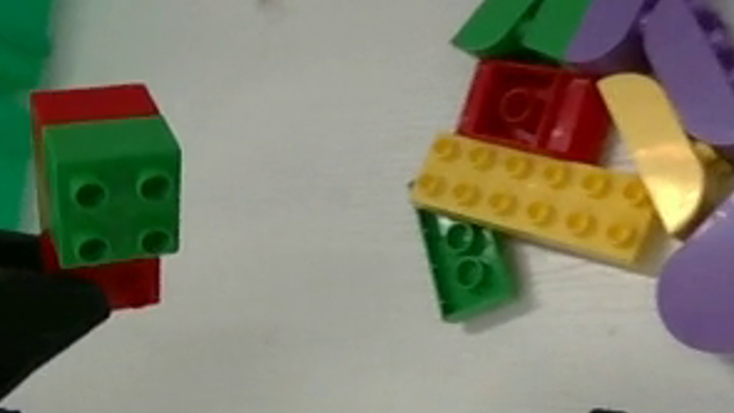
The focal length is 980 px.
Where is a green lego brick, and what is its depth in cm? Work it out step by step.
Pixel: (113, 172)
Endpoints: (108, 123), (120, 259)
Size in pixels = sqrt((120 - 108)**2 + (259 - 123)**2) = 137 px
Real size ~ 3.4 cm
Depth = focal length * real size / size in pixels = 980 * 3.4 / 137 = 24.3 cm
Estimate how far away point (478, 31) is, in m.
0.385
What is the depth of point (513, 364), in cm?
38.6
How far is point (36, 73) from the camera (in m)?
0.641
